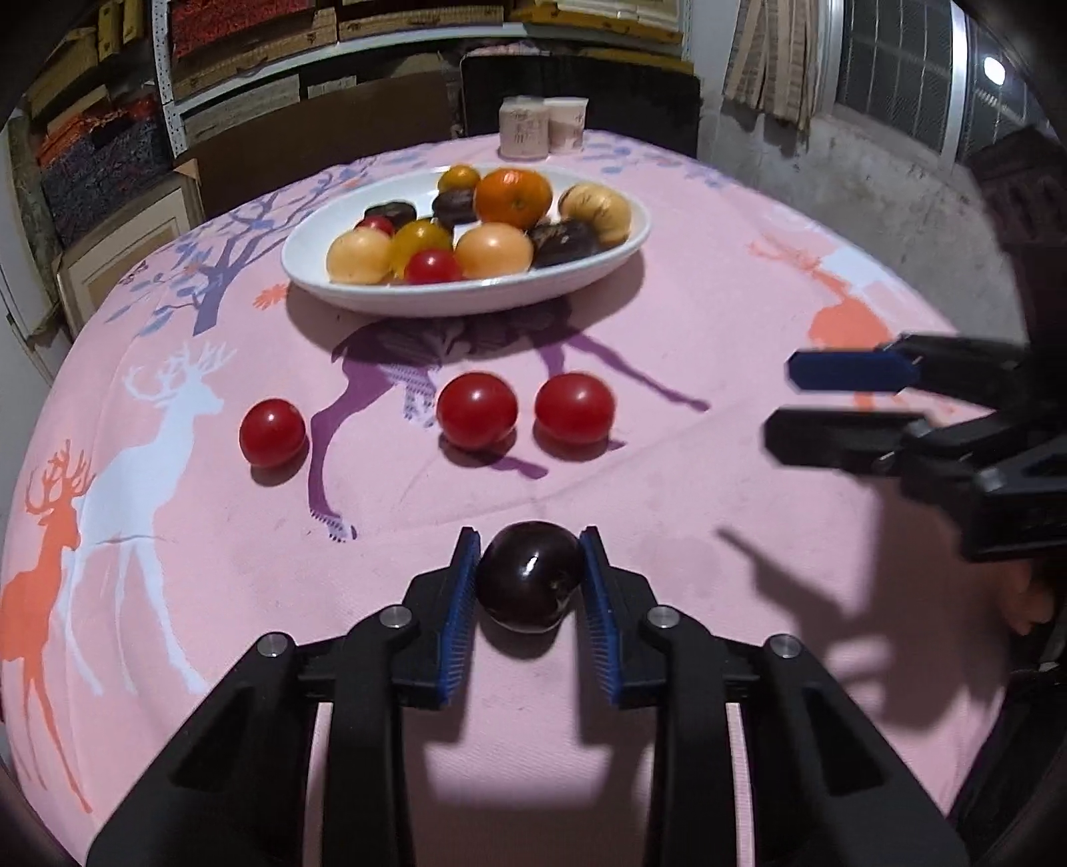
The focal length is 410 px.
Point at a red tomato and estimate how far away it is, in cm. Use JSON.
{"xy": [475, 405], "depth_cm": 14.7}
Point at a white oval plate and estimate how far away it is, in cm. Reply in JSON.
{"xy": [305, 248], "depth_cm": 23.3}
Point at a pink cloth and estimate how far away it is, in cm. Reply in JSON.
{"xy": [531, 775], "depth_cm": 8.9}
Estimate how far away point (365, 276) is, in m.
0.214
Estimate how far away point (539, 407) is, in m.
0.156
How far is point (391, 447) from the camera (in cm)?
16.3
